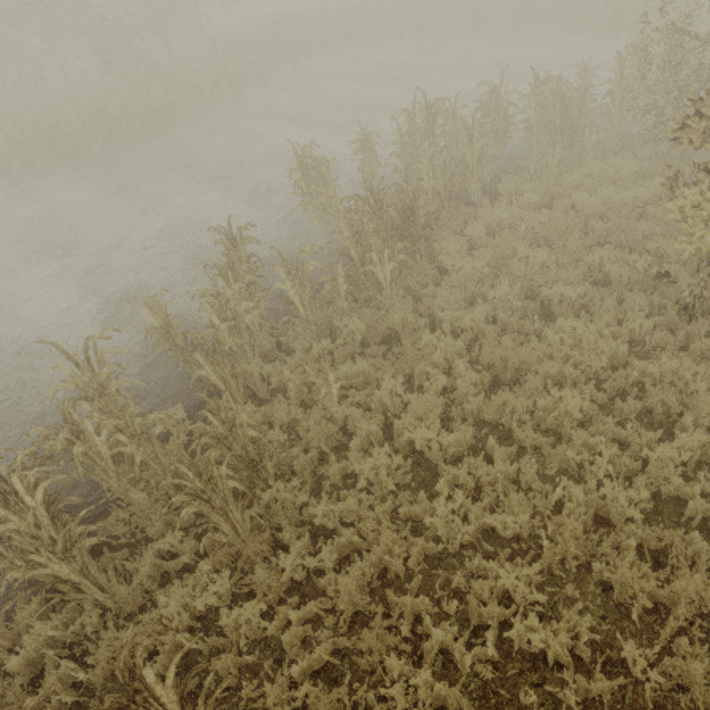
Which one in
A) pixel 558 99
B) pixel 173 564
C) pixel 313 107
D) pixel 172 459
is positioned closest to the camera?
pixel 173 564

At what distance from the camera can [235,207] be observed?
45.0 feet

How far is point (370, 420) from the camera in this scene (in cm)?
698

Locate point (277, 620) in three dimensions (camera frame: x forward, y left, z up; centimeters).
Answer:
(527, 75, -265)

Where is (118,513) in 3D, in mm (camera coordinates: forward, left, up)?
(6290, 2738, -1849)

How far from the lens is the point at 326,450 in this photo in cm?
658

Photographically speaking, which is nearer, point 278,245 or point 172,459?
point 172,459

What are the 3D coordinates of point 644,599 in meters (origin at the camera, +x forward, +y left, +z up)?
(4.45, -2.64, -2.22)

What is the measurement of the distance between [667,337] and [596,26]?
19.8m

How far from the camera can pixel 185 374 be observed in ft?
28.8

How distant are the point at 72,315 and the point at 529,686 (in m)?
10.5

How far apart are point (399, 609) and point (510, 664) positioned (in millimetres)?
1144

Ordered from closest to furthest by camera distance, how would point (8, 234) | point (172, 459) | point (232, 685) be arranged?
1. point (232, 685)
2. point (172, 459)
3. point (8, 234)

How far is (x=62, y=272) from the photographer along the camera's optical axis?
12.6 meters

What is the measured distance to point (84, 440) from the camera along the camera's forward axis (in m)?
6.11

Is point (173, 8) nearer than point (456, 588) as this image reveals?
No

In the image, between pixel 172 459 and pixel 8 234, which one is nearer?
pixel 172 459

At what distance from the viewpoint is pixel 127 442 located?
247 inches

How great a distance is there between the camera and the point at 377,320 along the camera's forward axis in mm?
8557

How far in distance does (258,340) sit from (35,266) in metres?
7.95

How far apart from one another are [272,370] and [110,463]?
2.48 metres

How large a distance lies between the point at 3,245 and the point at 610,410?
1546 centimetres

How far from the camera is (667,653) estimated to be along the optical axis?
4422 millimetres
